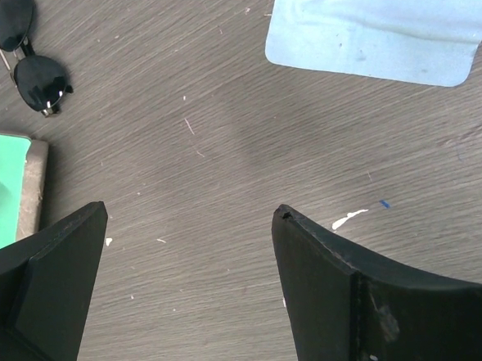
The distance between the lens and the cloth at column 386, row 23 is 237 millimetres.
Relative to the jaws, the side-to-side position of the white scratch at column 338, row 223 is 115 millimetres to the right.
Measured from the camera, the white scratch at column 338, row 223 is 270 millimetres away.
Seen from the wrist camera, the cloth at column 386, row 23 is offset from the fingertips by 134 millimetres to the right.
